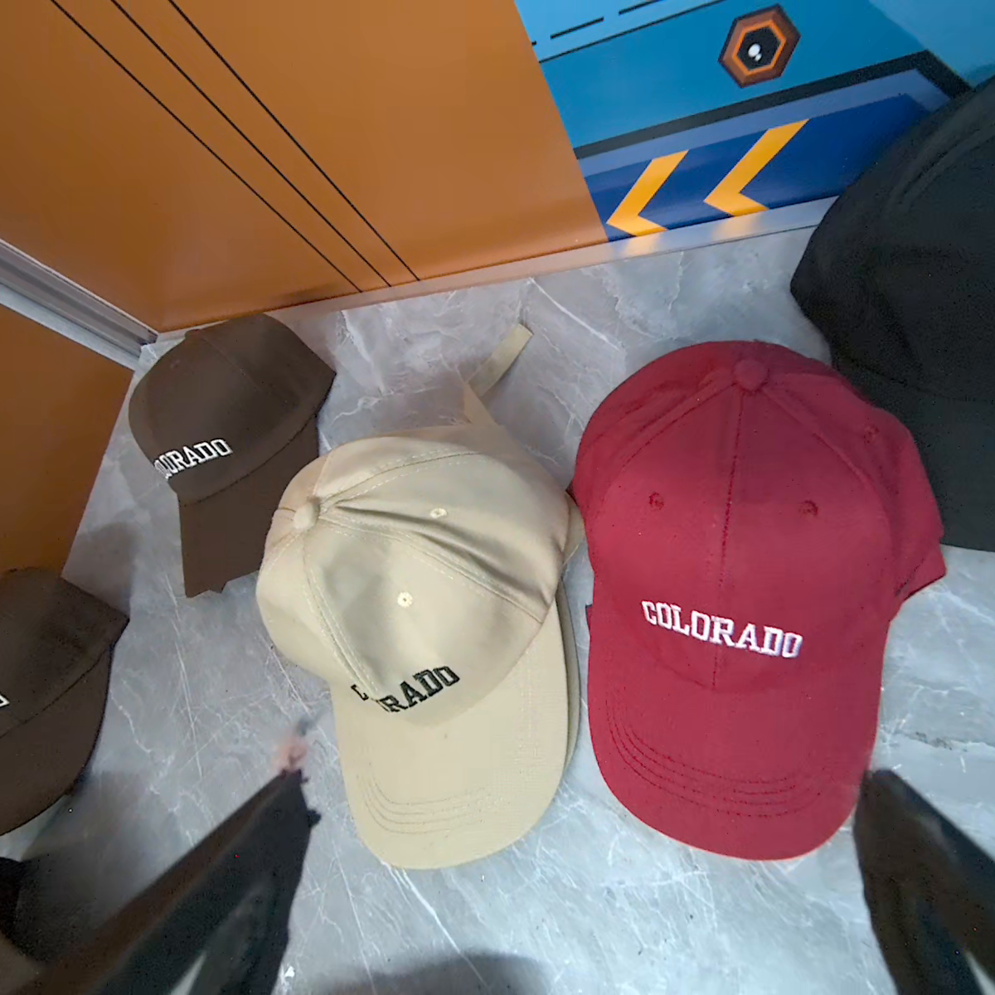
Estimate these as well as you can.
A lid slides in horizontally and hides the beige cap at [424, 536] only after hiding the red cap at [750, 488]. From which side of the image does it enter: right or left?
right

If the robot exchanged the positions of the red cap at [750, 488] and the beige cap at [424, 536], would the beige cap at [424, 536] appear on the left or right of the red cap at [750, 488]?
right

